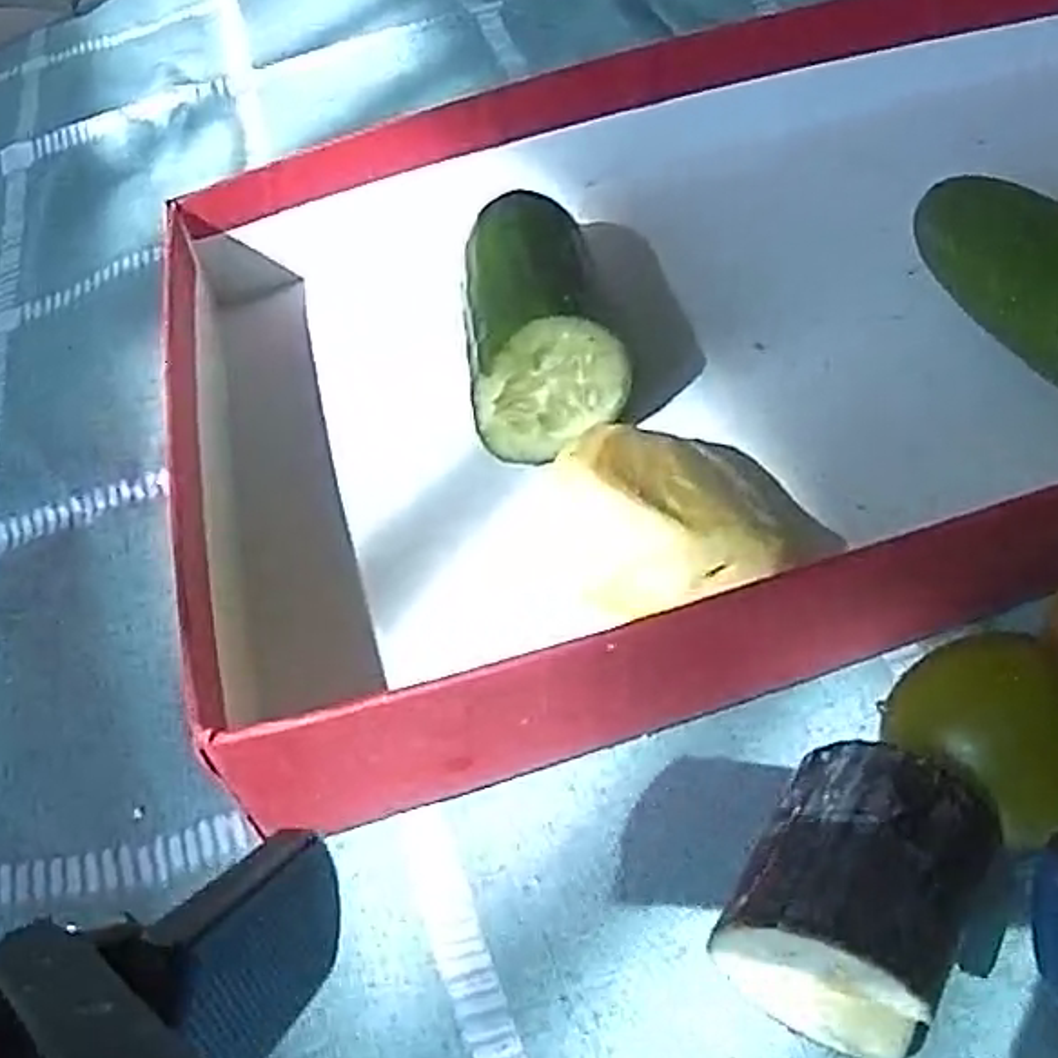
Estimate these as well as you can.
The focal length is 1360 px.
- Does the dark-skinned sugarcane chunk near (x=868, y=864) fall inside the left half of the frame?
[A] no
[B] yes
- [A]
- To group a napkin with the dark-skinned sugarcane chunk, which side of the photo, right or left, should it be placed on?
[A] right
[B] left
- [A]
